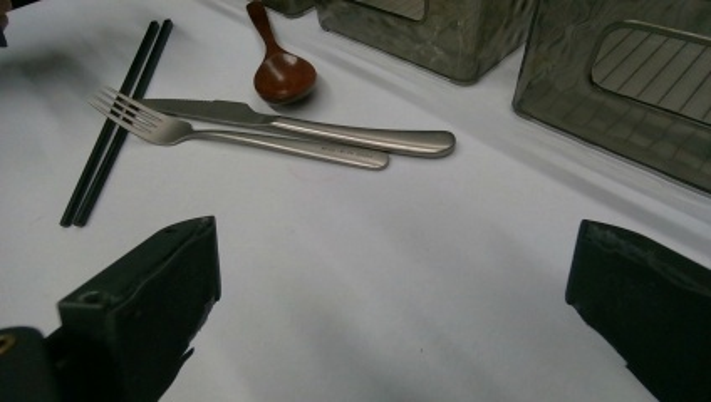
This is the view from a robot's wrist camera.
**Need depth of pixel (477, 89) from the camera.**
Pixel (477, 89) sits about 0.226 m away.

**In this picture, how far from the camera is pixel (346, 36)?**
Roughly 0.283 m from the viewpoint.

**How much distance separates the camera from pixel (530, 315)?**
0.139 m.

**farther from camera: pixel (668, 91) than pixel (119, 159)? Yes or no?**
No.

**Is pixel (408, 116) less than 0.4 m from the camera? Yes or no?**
Yes.

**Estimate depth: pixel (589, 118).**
About 0.180 m from the camera.

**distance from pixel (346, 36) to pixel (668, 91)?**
approx 0.208 m

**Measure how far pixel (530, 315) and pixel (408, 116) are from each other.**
Around 0.129 m, point to point.

